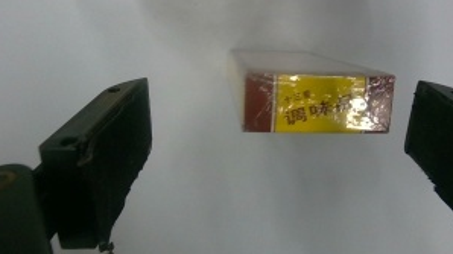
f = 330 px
Question: Assuming grippers parked at each side edge of the image and the closer one picks things up, will the right gripper pick up the box seen at (303, 93)?
[1] yes
[2] no
Answer: 1

Question: Would the box seen at (303, 93) be on the right or left hand side of a person looking over the camera's shoulder?
[1] left
[2] right
Answer: 2

